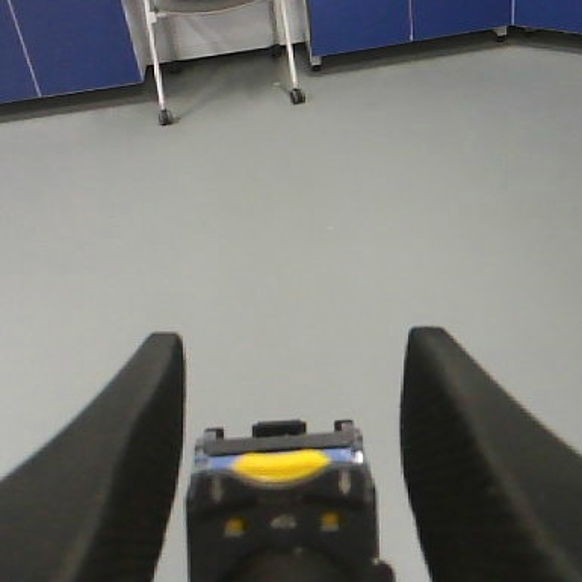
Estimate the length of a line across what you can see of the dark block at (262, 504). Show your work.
True span ≈ 2.9 cm
Opposite edges: (186, 504), (377, 504)
Apparent span = 377 - 186 = 191 px
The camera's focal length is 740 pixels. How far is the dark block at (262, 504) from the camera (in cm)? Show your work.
Depth = focal length · true span / apparent span = 740 · 2.9 / 191 = 11.2 cm
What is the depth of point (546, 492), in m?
0.075
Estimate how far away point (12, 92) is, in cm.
286.4
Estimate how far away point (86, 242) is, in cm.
207.3
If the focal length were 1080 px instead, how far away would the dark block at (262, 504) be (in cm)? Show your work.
Depth = focal length · true span / apparent span = 1080 · 2.9 / 191 = 16.4 cm
